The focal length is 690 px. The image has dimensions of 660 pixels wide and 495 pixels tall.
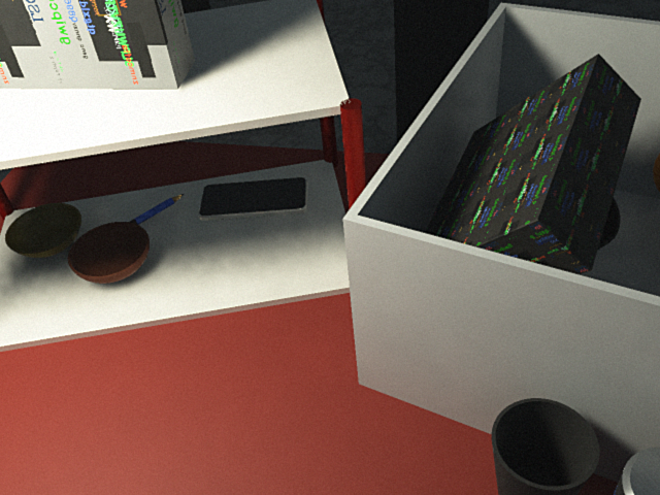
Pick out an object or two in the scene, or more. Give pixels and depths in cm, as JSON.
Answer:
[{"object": "pencil", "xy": [156, 209], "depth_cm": 90.0}, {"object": "cup", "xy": [542, 449], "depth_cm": 59.6}, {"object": "bowl", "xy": [109, 252], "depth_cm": 85.3}, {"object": "box", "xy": [543, 172], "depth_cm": 55.2}]

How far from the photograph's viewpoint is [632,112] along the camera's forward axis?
2.056ft

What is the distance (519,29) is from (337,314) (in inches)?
15.08

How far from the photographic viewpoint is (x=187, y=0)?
2.751 meters

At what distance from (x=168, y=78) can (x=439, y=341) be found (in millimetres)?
353

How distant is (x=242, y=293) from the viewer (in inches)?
31.04

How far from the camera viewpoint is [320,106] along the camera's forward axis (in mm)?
622

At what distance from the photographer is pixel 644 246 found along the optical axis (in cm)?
79.6

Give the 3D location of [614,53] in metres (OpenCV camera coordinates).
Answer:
(0.309, -0.211, 0.762)

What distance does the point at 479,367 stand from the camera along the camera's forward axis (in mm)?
587

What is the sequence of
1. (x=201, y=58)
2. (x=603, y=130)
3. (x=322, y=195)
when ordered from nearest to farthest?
1. (x=603, y=130)
2. (x=201, y=58)
3. (x=322, y=195)

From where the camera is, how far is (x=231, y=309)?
0.777 m

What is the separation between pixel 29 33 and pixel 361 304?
0.404 metres

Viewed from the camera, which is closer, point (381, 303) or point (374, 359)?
point (381, 303)

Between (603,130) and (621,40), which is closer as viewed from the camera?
(603,130)

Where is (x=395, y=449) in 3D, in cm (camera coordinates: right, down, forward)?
(6.0, 18.6, 64.0)

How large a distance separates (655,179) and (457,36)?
57.94 inches

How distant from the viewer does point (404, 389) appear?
2.175 feet
